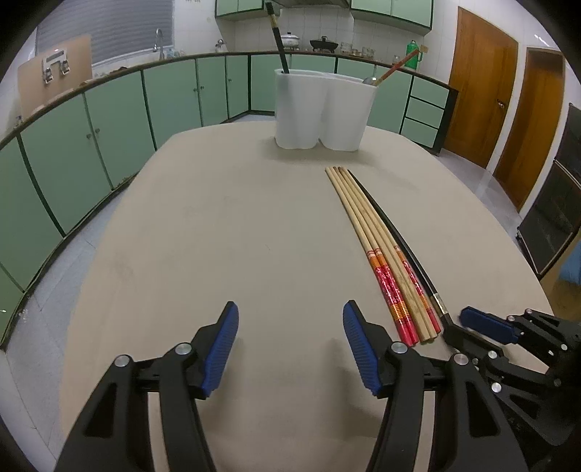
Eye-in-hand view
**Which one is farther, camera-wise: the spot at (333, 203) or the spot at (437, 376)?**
The spot at (333, 203)

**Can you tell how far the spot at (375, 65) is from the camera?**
140.7cm

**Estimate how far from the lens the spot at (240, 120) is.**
202.8cm

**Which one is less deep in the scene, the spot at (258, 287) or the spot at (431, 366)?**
The spot at (431, 366)

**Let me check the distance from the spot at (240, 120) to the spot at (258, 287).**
236.4cm

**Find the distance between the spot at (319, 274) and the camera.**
17.1cm

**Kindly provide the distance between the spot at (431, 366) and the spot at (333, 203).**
19.3cm

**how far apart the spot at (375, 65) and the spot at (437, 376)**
228.8cm

